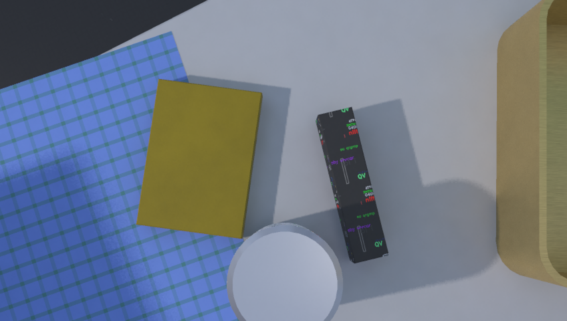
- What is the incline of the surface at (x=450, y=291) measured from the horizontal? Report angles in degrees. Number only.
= 0
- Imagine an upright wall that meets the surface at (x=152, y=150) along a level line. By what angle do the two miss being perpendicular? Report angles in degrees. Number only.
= 1
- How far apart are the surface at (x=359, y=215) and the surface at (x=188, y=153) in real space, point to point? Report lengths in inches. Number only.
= 6
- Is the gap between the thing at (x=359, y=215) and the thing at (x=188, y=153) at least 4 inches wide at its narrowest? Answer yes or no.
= No
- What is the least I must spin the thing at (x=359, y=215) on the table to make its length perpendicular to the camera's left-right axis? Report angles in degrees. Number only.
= 15
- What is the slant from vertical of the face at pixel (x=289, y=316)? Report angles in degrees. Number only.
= 90
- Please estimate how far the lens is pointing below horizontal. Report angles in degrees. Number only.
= 85
